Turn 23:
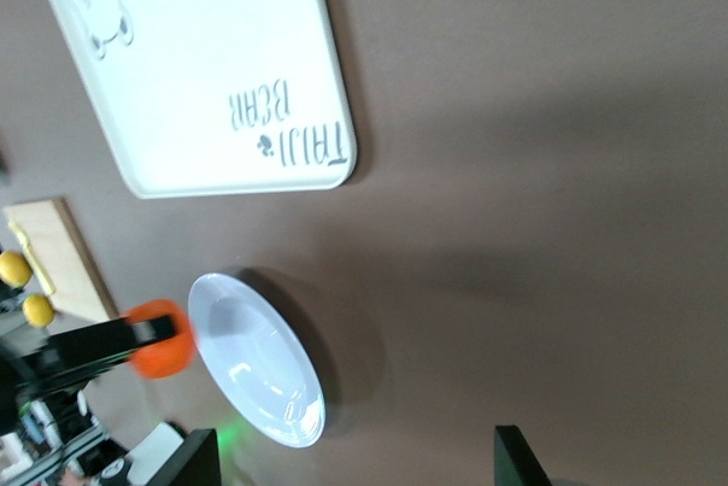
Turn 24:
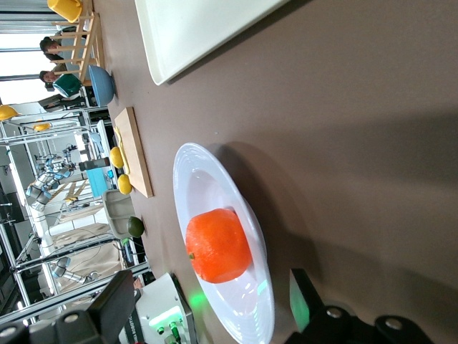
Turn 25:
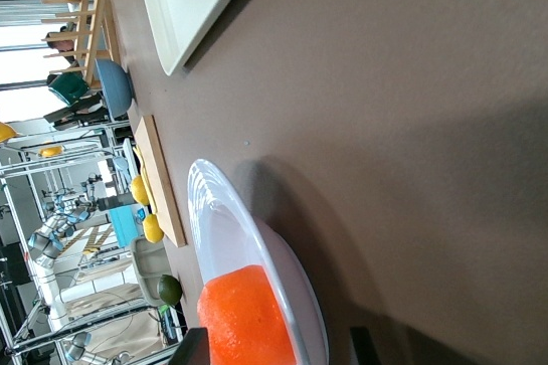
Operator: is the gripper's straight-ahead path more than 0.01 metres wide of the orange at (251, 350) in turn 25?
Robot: Yes.
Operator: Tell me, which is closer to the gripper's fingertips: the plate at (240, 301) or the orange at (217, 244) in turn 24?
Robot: The orange.
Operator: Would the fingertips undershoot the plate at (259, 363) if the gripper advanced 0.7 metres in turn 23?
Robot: No.
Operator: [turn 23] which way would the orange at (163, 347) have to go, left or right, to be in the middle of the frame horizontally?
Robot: Right.
